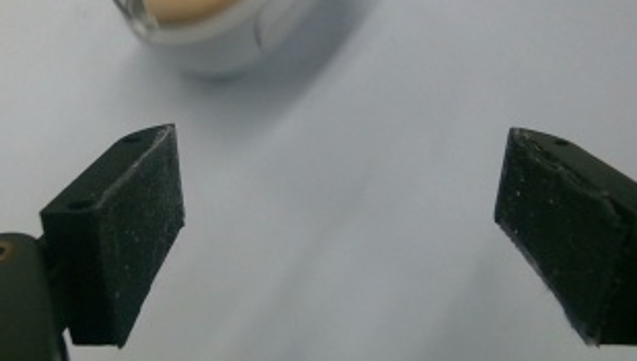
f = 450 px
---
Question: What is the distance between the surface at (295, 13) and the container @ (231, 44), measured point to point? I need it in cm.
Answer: 3.5

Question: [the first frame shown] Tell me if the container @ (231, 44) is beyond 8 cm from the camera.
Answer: Yes

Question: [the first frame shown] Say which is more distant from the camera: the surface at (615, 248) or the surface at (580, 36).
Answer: surface at (580, 36)

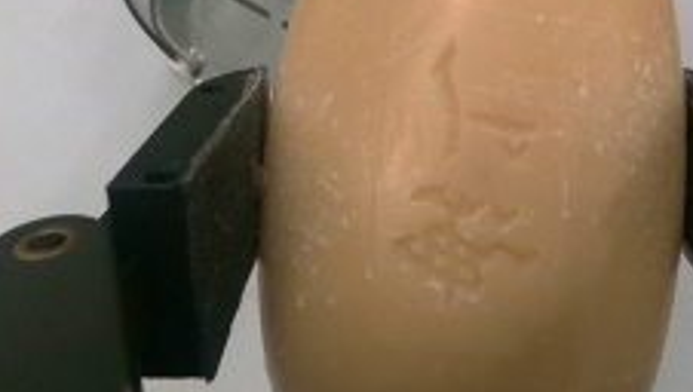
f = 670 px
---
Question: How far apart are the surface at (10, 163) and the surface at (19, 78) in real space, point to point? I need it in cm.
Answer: 3.4

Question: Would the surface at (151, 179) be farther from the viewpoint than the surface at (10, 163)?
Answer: No

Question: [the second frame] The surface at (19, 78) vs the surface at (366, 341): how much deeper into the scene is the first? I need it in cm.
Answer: 18.2

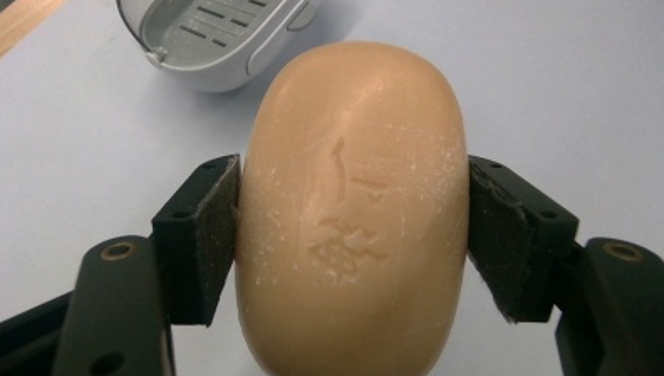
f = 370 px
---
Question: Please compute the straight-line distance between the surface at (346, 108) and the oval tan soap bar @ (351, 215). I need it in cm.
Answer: 2.6

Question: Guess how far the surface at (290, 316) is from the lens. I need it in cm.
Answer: 8.0

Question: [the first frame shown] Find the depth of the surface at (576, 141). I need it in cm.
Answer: 21.2

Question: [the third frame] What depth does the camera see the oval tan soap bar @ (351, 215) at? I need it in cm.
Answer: 8.0

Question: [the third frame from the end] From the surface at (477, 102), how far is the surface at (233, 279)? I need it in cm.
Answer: 14.3

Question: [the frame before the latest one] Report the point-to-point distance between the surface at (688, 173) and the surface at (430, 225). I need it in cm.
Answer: 4.3

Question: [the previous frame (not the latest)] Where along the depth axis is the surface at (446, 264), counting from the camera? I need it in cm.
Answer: 7.9

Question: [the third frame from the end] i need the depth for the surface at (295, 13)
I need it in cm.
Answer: 20.6

